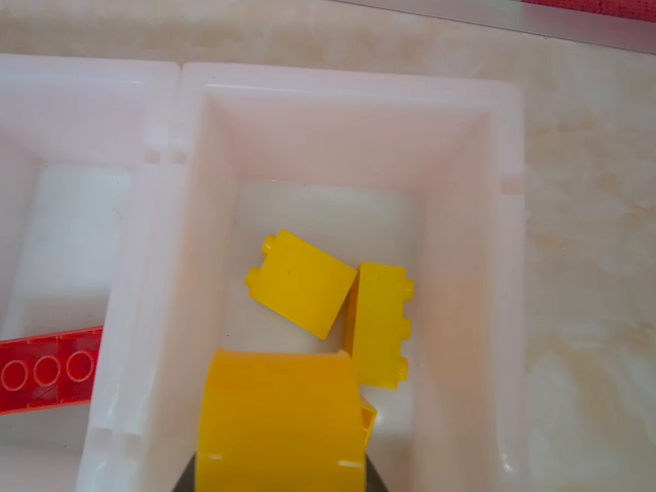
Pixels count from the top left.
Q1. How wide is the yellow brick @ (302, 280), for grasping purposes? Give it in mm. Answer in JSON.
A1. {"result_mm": 38}

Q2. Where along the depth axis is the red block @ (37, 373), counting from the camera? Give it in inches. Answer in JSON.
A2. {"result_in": 7.0}

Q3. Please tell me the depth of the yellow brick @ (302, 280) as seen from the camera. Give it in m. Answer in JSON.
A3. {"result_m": 0.167}

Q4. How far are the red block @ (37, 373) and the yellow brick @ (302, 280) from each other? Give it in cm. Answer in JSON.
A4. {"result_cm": 13.0}

